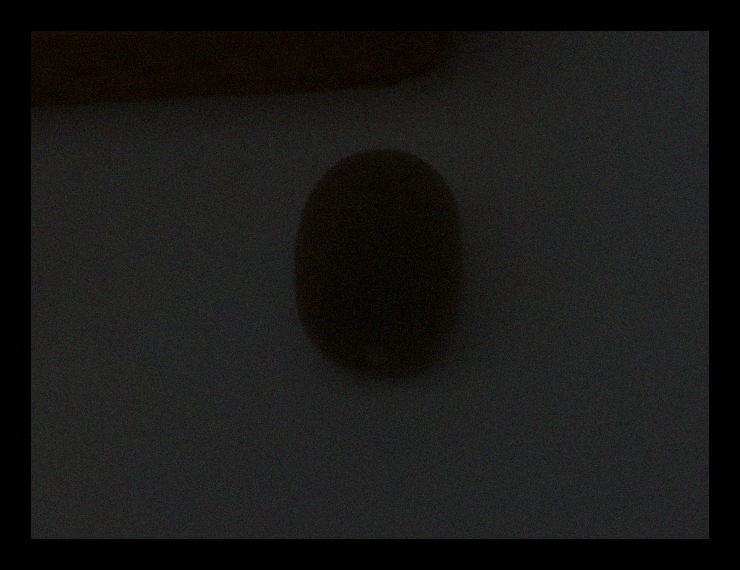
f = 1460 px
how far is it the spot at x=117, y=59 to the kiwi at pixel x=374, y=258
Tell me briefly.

Looks like 5.6 inches.

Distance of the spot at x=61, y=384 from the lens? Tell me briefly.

Approximately 19.0 inches.

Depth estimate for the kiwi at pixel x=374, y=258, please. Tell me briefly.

Looks like 17.5 inches.

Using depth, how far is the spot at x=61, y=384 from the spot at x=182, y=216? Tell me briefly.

Estimated: 3.0 inches.

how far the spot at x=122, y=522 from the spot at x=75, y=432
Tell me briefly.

About 1.5 inches, straight-line.

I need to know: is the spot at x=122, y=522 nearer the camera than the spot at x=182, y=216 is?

Yes.

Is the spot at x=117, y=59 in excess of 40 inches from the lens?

No.

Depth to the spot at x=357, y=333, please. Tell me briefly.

The depth is 17.3 inches.

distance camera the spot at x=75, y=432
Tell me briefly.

The spot at x=75, y=432 sits about 18.5 inches away.

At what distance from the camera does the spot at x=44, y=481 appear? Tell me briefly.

Roughly 18.1 inches.

